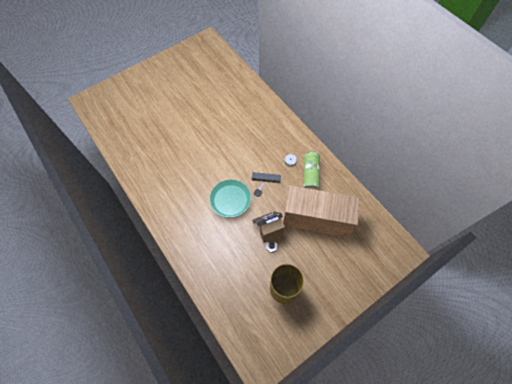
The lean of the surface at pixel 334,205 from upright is 90°.
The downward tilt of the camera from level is 65°.
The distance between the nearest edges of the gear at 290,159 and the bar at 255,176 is 1.9 in.
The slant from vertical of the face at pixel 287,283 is 89°.
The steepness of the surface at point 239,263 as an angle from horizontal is 0°.
